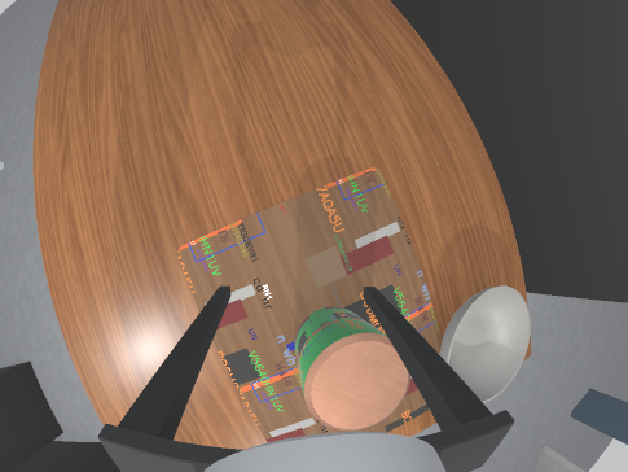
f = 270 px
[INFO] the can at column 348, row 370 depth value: 153 millimeters.
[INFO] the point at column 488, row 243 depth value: 299 millimeters.
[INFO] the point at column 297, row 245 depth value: 266 millimeters.
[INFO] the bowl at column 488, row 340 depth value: 282 millimeters.
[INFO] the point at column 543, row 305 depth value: 1237 millimeters.
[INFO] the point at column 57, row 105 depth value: 239 millimeters.
